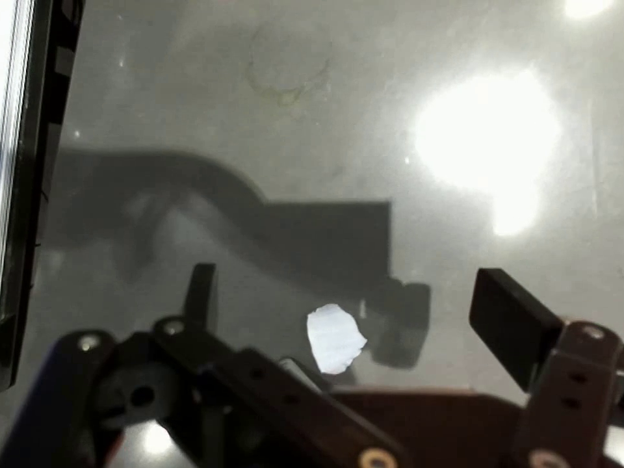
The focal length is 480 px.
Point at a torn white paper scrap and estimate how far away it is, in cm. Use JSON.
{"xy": [335, 339], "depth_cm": 30.6}
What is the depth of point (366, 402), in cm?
9.3
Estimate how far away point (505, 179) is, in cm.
27.5
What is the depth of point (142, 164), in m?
0.319
